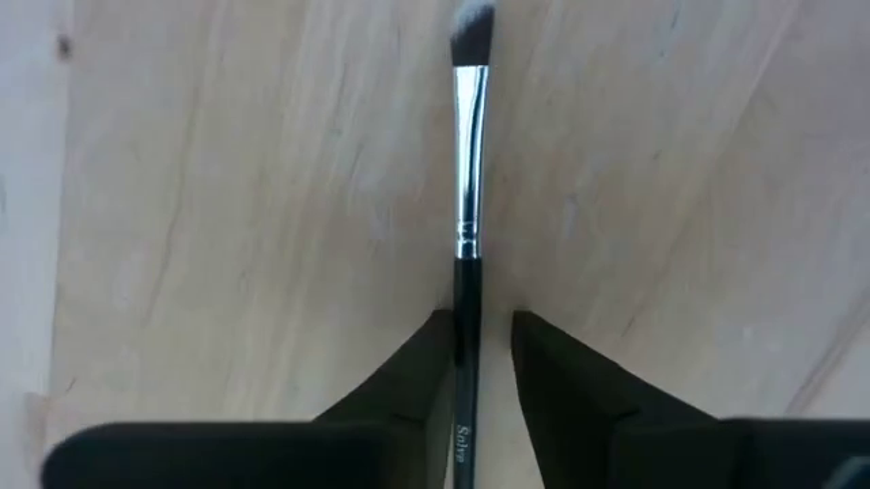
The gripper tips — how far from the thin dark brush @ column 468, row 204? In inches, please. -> Close to 1.7 in.
